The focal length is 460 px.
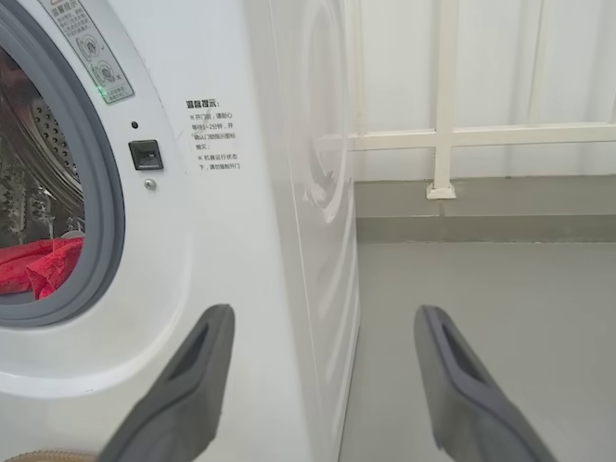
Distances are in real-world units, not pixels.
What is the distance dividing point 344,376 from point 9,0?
53.8cm

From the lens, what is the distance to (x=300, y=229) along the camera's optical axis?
370 millimetres

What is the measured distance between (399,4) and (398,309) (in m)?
0.650

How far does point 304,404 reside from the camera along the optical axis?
1.301ft

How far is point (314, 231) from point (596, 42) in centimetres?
92.4

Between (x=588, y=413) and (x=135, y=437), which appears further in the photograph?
(x=588, y=413)

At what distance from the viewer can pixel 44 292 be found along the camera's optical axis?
441mm

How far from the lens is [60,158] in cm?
75.3

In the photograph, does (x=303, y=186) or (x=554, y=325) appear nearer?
(x=303, y=186)

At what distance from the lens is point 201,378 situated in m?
0.079

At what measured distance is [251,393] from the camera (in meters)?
0.397

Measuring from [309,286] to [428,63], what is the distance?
0.798 meters

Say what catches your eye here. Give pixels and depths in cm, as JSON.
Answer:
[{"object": "white washing machine", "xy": [236, 22], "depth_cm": 25.8}, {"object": "white railing", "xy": [597, 134], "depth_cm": 98.6}]

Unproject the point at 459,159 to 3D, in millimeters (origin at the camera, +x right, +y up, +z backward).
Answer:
(393, 185, -1177)

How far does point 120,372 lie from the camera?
0.428 metres

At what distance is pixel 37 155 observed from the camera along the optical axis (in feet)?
2.464

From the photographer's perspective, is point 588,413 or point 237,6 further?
point 588,413

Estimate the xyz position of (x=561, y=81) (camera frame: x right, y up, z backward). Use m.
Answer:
(0.572, 0.338, -1.017)
